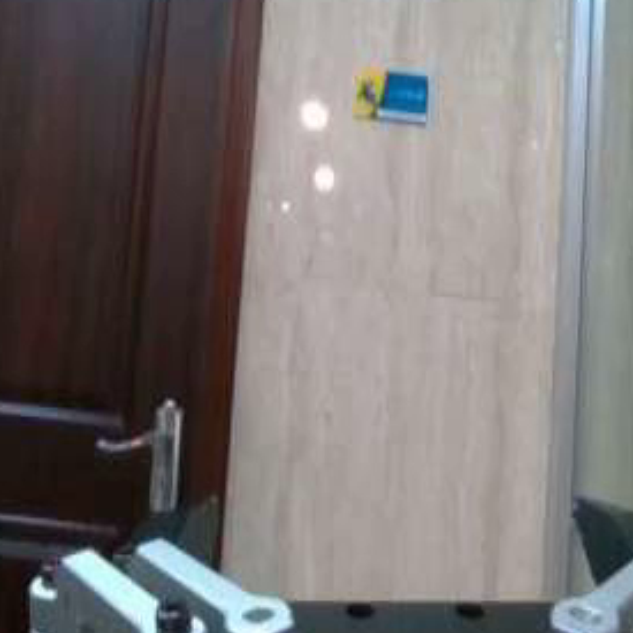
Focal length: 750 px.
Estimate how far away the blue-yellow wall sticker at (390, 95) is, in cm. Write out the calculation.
Real span ~ 11.2 cm
Edges: (358, 92), (427, 99)
Apparent span = sqrt((427 - 358)**2 + (99 - 92)**2) = 69 px
Distance = focal length * real span / apparent span = 750 * 11.2 / 69 = 121.7 cm
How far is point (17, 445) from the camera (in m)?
1.22
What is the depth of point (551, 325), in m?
1.18
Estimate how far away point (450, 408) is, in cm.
115.9
